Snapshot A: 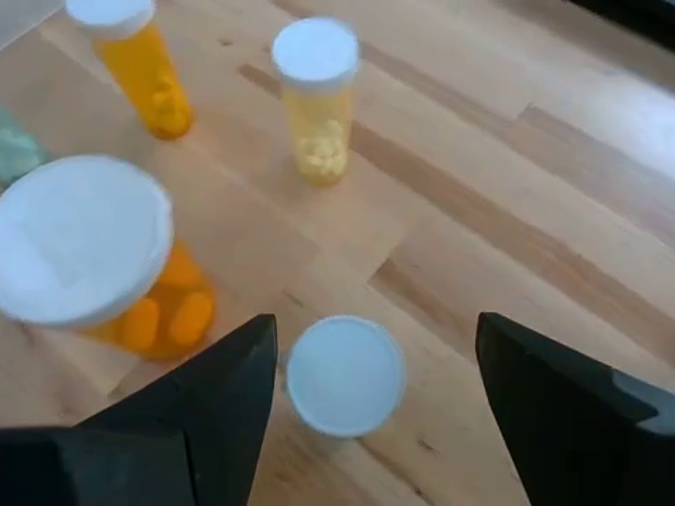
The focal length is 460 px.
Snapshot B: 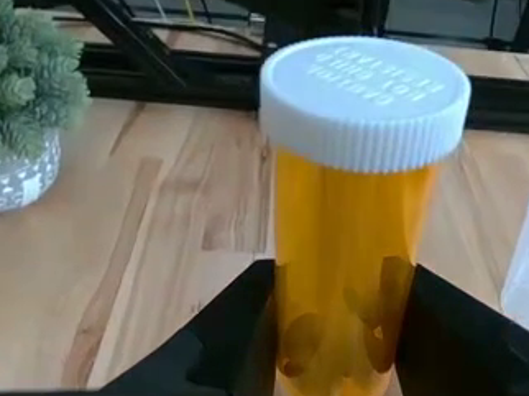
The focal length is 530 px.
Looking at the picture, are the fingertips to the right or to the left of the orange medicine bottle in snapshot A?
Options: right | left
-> right
